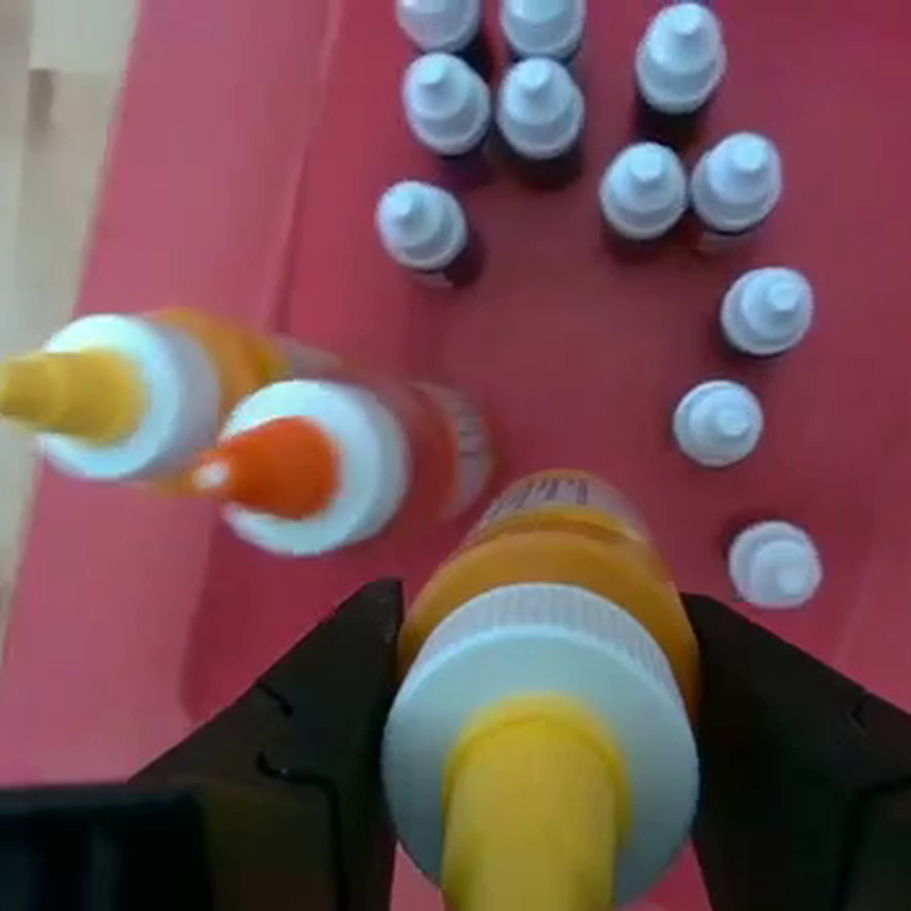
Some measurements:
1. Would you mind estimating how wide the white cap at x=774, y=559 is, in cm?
1.8 centimeters.
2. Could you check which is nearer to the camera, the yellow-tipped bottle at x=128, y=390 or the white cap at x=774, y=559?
The yellow-tipped bottle.
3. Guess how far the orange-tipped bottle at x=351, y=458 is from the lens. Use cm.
13.0 centimeters.
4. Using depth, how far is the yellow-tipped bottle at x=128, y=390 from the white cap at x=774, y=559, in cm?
12.6 centimeters.
